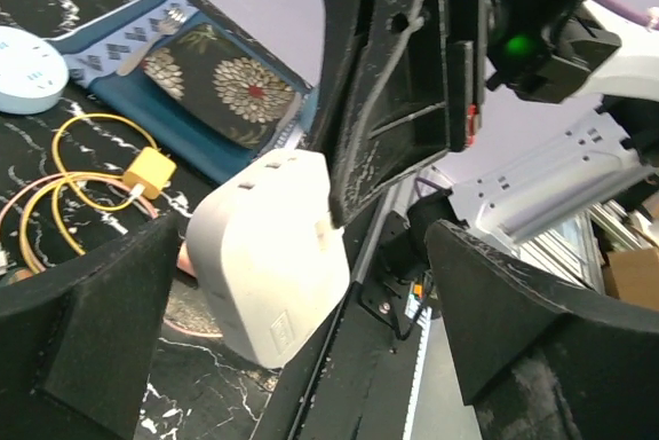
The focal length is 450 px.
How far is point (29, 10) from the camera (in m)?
0.567
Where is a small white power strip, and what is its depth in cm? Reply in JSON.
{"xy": [18, 75], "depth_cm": 46.6}
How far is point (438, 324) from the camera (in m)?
0.643
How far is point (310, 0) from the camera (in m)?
0.801
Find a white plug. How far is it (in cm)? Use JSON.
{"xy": [263, 241], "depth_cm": 13.1}
